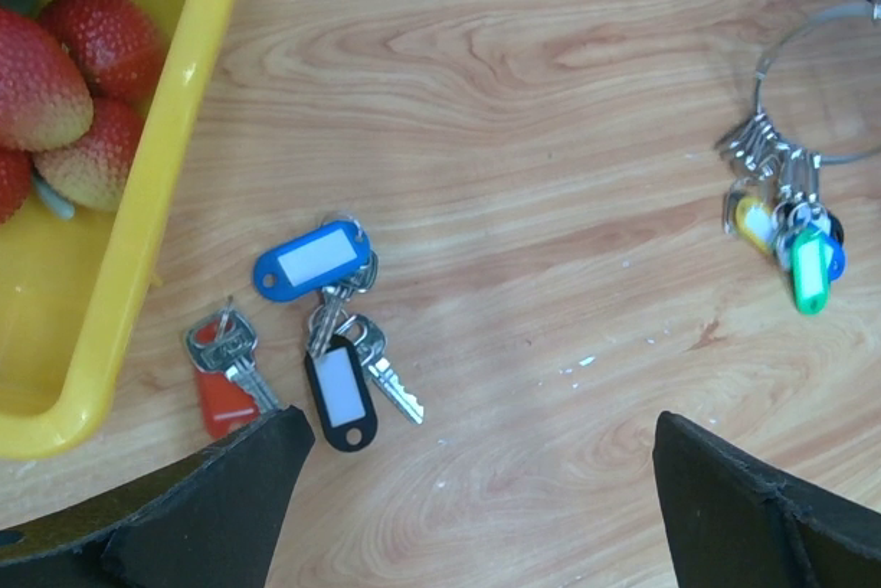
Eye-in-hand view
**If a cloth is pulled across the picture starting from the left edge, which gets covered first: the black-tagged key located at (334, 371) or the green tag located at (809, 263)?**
the black-tagged key

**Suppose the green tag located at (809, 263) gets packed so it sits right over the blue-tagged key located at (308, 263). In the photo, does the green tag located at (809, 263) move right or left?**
left

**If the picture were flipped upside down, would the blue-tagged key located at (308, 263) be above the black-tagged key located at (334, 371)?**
no

